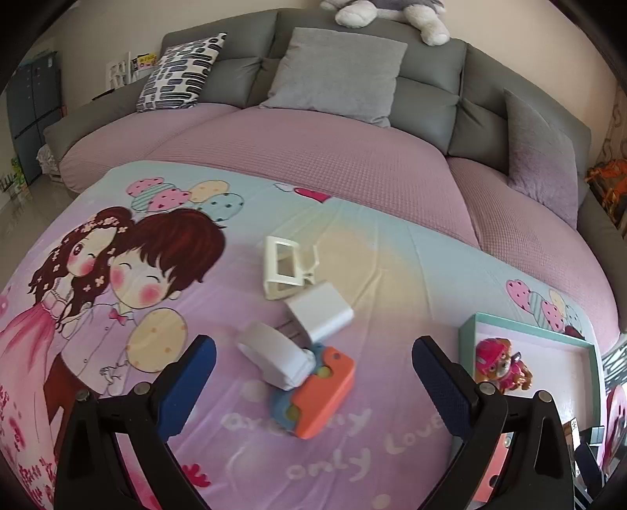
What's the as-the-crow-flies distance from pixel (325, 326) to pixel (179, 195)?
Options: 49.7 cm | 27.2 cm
27.2 cm
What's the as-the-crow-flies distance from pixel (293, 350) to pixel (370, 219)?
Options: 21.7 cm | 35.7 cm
21.7 cm
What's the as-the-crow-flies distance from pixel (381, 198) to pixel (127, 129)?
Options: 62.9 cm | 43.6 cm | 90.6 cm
90.6 cm
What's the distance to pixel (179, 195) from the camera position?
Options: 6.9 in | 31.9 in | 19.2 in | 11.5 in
11.5 in
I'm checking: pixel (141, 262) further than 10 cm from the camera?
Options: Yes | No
Yes
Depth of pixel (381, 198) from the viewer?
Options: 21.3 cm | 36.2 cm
36.2 cm
